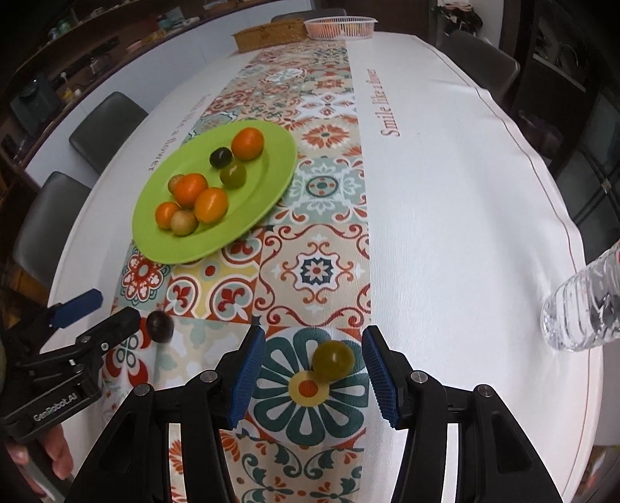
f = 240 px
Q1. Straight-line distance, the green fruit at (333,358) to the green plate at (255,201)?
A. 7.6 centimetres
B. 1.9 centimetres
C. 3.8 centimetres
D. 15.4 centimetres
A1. D.

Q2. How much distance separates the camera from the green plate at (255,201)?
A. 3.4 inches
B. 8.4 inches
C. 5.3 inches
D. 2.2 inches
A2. B.

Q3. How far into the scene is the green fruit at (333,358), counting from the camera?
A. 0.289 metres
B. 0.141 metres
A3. B.

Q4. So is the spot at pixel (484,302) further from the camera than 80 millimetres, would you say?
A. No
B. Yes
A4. B.

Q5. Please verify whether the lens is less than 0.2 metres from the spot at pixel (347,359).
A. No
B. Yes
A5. B.

